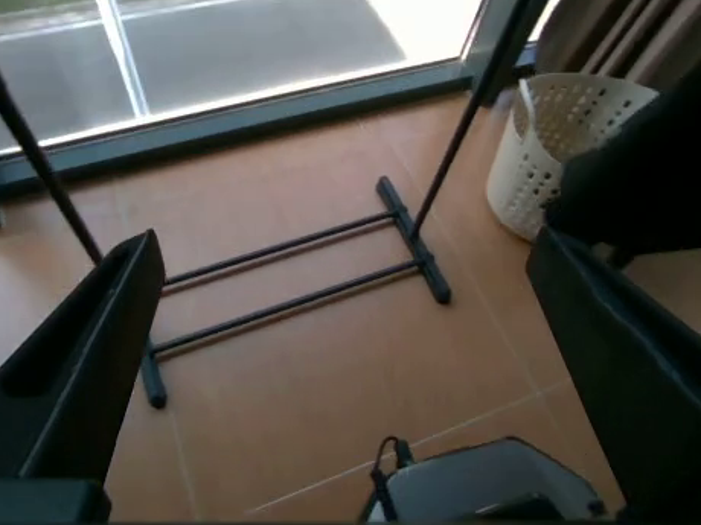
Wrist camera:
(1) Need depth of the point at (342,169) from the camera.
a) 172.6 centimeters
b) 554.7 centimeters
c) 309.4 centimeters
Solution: a) 172.6 centimeters
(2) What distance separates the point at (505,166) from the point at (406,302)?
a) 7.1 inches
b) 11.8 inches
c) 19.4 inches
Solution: c) 19.4 inches
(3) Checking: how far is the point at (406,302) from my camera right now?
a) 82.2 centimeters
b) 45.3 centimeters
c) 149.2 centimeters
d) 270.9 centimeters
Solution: c) 149.2 centimeters
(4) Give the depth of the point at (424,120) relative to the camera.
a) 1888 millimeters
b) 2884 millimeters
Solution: a) 1888 millimeters
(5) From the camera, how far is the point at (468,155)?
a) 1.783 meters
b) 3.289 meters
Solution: a) 1.783 meters
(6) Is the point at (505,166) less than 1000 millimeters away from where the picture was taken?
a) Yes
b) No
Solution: b) No
